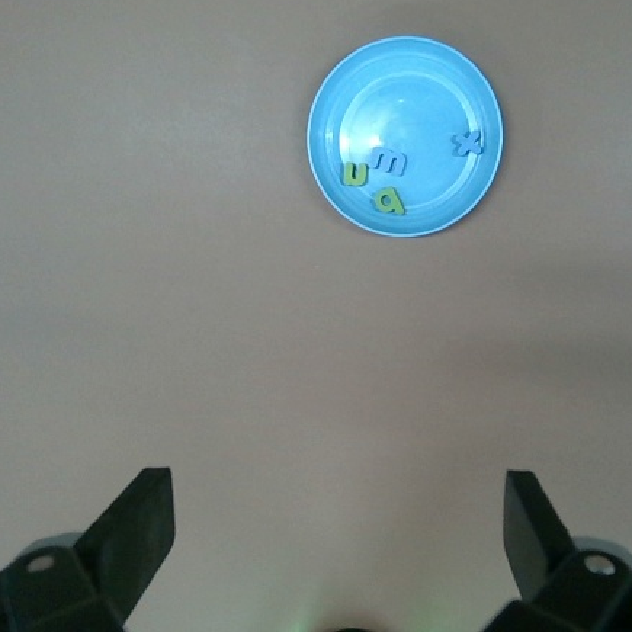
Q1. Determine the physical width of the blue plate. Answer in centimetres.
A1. 20 cm

